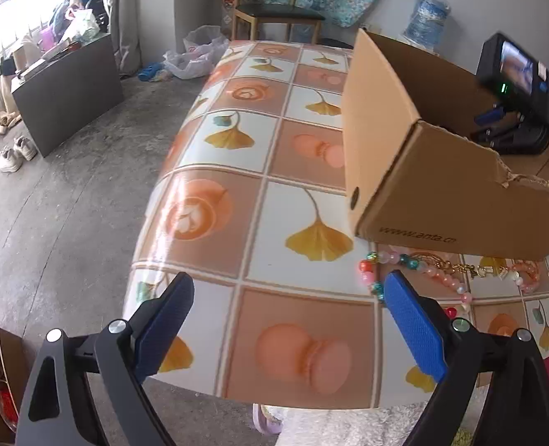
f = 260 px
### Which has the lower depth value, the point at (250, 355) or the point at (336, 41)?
point at (250, 355)

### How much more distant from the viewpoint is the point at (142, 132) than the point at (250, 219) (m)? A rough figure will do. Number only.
0.75

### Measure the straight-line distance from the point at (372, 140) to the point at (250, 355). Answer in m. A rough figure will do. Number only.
0.17

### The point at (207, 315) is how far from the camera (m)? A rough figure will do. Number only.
0.15

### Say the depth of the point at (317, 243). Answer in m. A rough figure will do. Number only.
0.19

